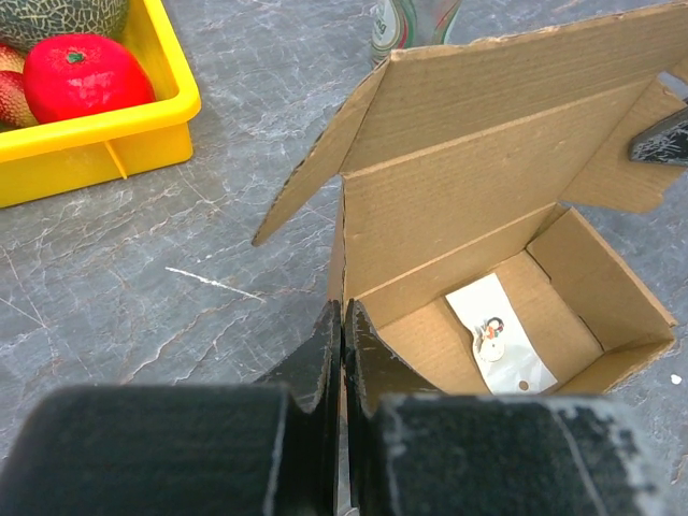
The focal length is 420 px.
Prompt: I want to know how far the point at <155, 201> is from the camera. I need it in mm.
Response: About 297 mm.

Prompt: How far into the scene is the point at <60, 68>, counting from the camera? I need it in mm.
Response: About 252 mm.

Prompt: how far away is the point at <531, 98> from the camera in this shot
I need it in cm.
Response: About 14.3 cm.

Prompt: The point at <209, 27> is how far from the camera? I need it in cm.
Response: About 39.7 cm.

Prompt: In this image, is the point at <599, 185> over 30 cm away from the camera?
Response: No.

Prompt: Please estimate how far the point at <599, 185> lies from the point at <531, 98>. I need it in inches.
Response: About 5.3 in.

